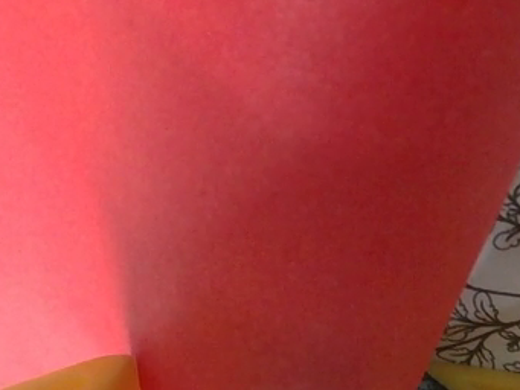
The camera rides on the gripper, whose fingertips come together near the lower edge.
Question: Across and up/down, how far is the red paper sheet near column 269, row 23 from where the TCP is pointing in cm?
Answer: left: 0.2 centimeters, up: 5.7 centimeters

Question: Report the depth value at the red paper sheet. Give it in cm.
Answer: 6.4 centimeters

